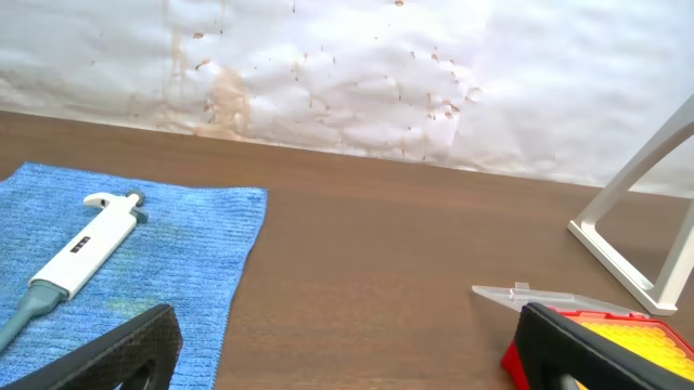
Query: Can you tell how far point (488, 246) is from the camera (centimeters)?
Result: 44.6 cm
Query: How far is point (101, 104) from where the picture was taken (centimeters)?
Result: 55.6 cm
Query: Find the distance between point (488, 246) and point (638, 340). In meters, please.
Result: 0.194 m
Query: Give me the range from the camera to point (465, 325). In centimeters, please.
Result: 32.7 cm
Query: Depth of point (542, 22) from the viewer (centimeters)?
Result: 54.5 cm
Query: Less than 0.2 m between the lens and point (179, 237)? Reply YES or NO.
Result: NO
